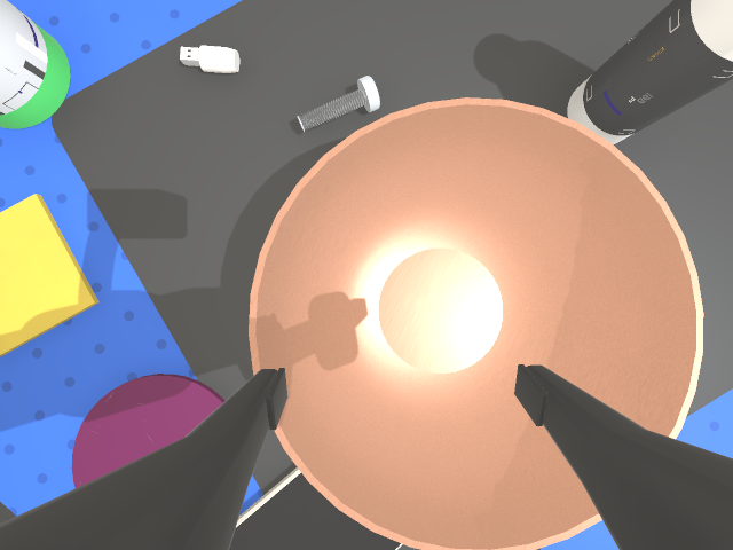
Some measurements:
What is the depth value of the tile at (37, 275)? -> About 19.9 centimetres from the camera.
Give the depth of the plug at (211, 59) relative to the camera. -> The plug at (211, 59) sits about 19.6 centimetres away.
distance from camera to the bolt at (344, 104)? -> Roughly 19.3 centimetres from the viewpoint.
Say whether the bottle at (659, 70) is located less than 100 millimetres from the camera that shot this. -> Nope.
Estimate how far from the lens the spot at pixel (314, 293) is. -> It's 17.6 centimetres away.
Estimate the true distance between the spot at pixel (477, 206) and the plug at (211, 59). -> Around 18.3 centimetres, point to point.
